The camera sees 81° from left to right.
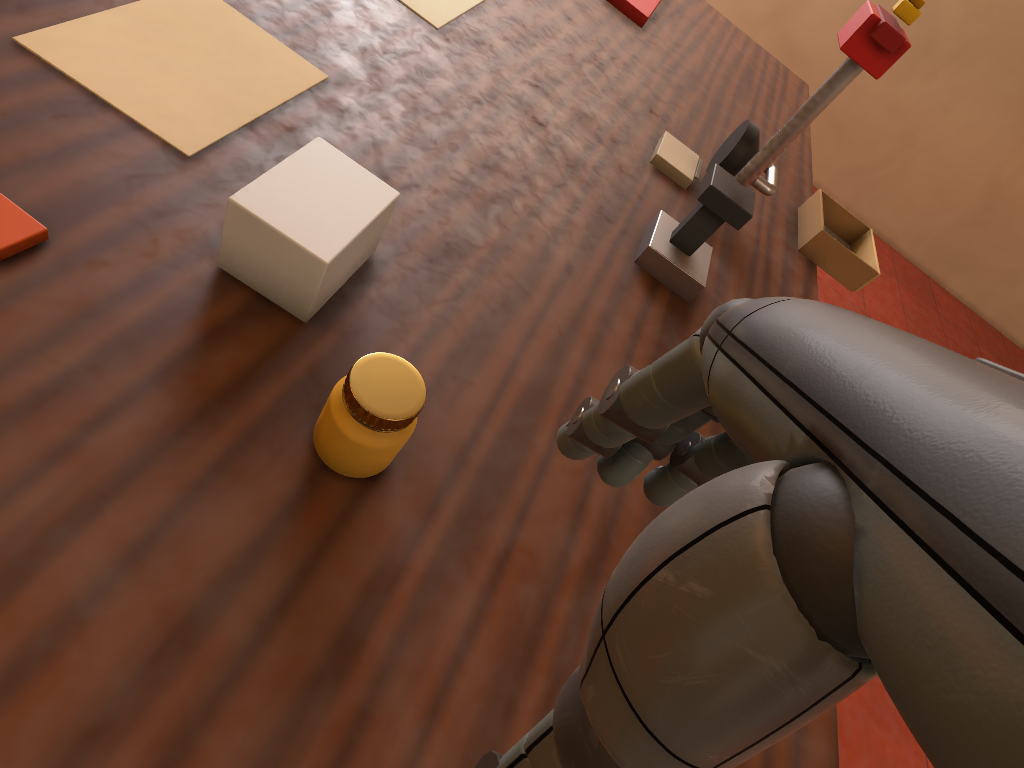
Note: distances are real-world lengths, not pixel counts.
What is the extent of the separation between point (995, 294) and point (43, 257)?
503.8 centimetres

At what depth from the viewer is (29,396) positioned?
40.0 centimetres

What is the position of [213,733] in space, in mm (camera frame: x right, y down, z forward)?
(-175, 204, 352)

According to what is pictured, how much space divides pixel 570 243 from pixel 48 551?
635 millimetres

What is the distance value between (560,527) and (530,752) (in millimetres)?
434

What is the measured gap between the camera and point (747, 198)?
79.8 cm

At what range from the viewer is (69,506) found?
14.90 inches

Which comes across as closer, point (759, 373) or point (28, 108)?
point (759, 373)

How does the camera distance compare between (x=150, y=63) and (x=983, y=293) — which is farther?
(x=983, y=293)

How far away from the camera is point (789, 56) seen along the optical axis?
349.6cm

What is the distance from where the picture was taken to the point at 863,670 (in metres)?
0.079

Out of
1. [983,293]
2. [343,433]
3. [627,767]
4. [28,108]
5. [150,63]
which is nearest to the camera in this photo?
[627,767]

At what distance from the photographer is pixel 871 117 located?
3562 mm

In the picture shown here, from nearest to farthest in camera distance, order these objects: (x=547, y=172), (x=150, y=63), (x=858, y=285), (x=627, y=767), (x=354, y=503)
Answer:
1. (x=627, y=767)
2. (x=354, y=503)
3. (x=150, y=63)
4. (x=547, y=172)
5. (x=858, y=285)

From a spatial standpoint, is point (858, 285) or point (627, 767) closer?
point (627, 767)

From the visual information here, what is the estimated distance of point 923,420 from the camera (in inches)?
2.90

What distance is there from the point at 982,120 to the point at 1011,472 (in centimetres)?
448.7

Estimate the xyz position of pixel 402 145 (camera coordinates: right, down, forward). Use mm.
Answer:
(-135, -293, 741)

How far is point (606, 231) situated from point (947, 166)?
12.602ft

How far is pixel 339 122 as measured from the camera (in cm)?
70.7

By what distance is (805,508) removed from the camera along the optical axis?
0.263 ft

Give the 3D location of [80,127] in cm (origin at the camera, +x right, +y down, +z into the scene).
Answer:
(-38.1, -22.7, 53.2)

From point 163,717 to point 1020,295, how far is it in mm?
5097
